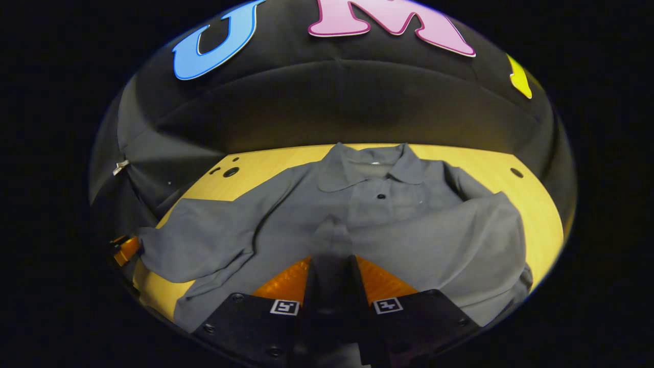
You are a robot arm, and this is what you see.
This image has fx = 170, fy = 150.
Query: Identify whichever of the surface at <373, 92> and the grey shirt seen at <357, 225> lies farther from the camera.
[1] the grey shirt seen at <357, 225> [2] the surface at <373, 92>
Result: 2
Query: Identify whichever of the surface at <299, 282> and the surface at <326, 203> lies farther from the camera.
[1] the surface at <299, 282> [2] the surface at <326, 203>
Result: 2
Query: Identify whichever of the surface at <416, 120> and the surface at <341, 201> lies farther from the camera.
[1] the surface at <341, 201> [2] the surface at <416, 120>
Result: 2
